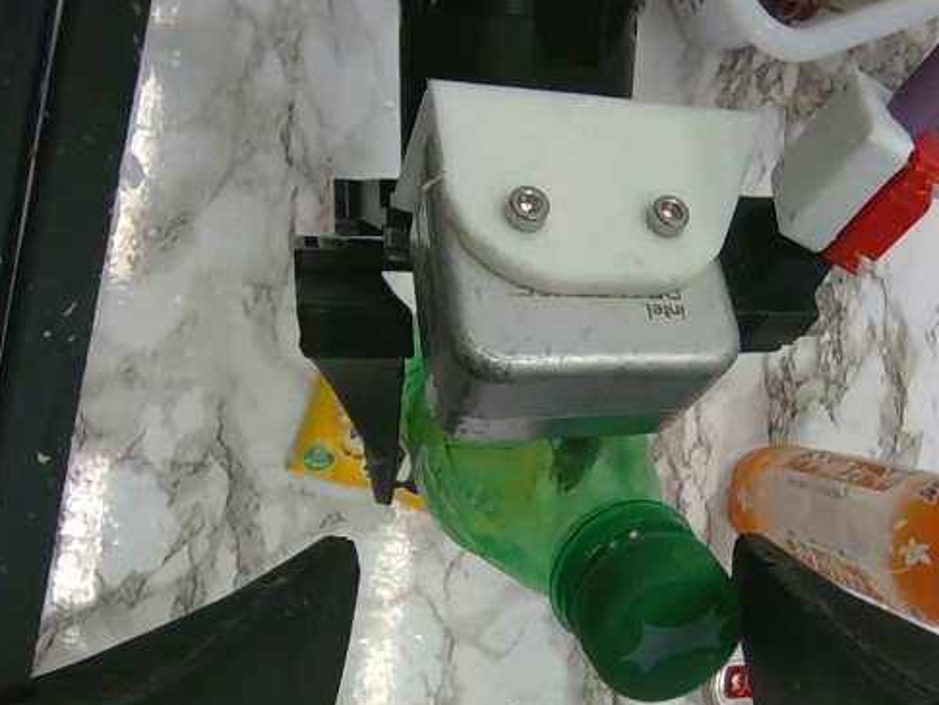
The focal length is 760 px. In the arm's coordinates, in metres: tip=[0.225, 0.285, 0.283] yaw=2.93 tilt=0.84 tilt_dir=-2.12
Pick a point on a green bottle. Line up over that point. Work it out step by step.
Green bottle: at (508, 479)
Spot straight below the gripper: (541, 553)
Gap right in the image ≈ -0.002 m
Gap up in the image ≈ 0.012 m
Image right, in the arm's axes = (cos(yaw), sin(yaw)) = (cos(2.93), sin(2.93)) = (-0.978, 0.210)
Image up, in the arm's axes = (-sin(yaw), cos(yaw)) = (-0.210, -0.978)
Move = gap right × image right + gap up × image up = -0.002 × (-0.978, 0.210) + 0.012 × (-0.210, -0.978) = (-0.001, -0.012) m
Goal = tip + move = (0.225, 0.285) + (-0.001, -0.012) = (0.224, 0.273) m
Distance to move = √((-0.001)² + (-0.012)²) = 0.012 m
Already lined up (within 0.02 m)? 0.012 < 0.02, so yes
